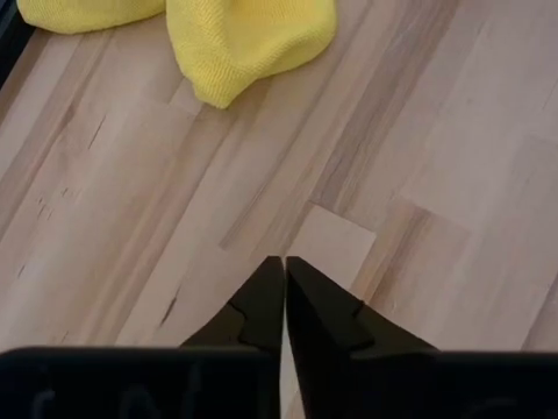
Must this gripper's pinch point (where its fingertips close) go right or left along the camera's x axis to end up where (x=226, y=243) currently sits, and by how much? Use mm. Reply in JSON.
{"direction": "left", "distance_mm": 35}

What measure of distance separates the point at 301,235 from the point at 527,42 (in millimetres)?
171

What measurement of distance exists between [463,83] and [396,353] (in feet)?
0.698

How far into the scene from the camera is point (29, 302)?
0.786 ft

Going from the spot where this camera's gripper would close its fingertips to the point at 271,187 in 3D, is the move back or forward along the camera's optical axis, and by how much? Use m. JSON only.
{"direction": "forward", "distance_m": 0.121}

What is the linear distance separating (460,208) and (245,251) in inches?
4.92

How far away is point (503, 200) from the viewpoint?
21.5 cm

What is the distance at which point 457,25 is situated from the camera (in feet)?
0.758

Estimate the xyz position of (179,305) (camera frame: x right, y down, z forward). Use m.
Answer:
(-0.062, 0.059, 0.228)

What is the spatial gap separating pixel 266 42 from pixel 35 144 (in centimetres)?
17.7

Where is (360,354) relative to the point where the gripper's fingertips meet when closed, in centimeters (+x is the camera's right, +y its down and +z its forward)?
(1.0, 0.2, -5.2)

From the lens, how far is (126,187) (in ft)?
0.796

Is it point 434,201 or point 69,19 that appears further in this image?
point 69,19

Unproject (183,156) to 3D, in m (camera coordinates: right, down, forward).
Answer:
(-0.063, -0.034, 0.241)

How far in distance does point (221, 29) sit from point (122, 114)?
3.82 inches

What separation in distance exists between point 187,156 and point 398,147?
129 millimetres

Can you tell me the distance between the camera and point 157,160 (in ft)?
0.795

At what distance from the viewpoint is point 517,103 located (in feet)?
0.726

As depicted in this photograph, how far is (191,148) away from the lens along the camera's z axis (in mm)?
241

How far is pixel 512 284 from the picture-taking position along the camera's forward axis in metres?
0.208

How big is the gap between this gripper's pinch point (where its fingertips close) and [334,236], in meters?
0.117

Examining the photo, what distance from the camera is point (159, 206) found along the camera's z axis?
0.238m

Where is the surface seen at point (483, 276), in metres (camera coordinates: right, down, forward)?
(0.110, 0.036, 0.211)
